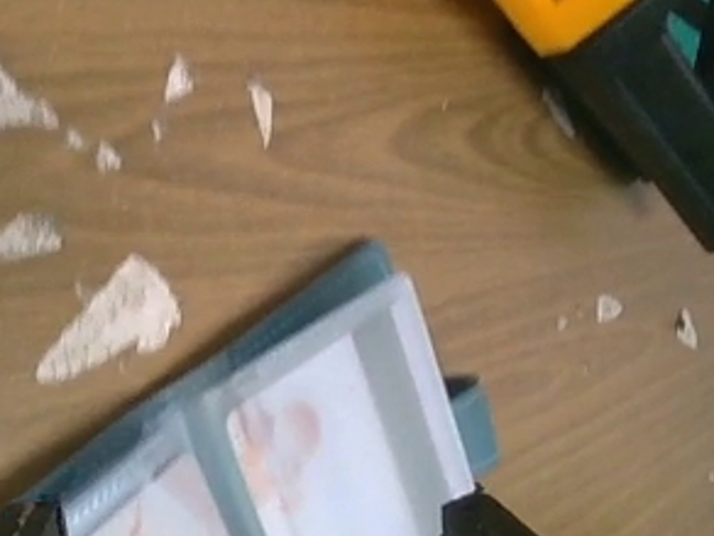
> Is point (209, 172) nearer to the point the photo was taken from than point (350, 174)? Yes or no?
yes
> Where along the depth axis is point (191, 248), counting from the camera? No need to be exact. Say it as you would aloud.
nineteen centimetres
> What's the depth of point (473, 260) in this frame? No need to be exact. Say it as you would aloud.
twenty-seven centimetres
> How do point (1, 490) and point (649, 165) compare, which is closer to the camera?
point (1, 490)
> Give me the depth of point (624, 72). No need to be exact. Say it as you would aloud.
twenty-seven centimetres
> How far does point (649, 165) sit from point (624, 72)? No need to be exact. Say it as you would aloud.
four centimetres
